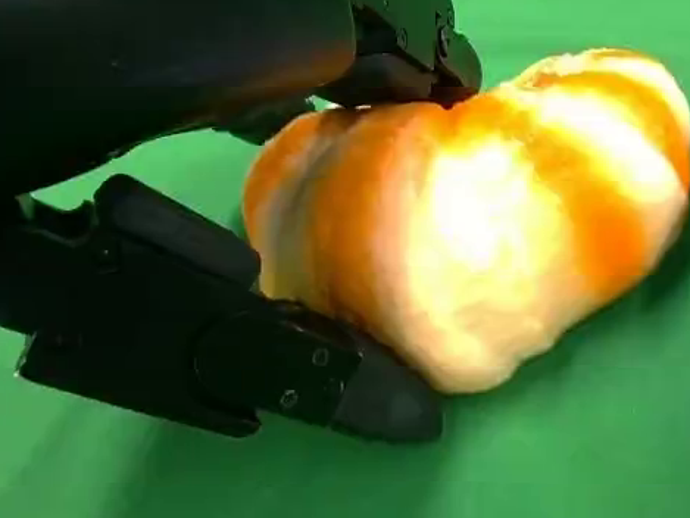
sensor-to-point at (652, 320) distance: 0.119 m
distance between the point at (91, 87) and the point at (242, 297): 0.038 m
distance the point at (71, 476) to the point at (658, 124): 0.150 m
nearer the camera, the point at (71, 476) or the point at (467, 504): The point at (467, 504)
